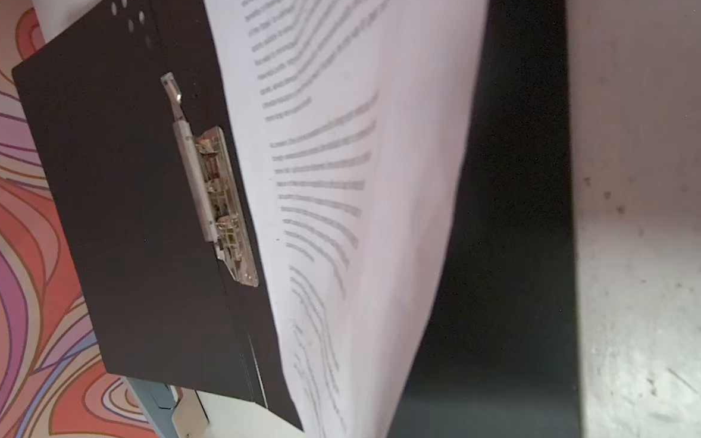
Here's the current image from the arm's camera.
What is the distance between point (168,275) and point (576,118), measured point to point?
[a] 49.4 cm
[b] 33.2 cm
[b] 33.2 cm
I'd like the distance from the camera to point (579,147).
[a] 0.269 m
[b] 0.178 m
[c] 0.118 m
[c] 0.118 m
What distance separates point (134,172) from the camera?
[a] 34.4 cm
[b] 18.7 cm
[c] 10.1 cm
[a] 34.4 cm
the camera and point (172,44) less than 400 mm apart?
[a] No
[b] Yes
[b] Yes
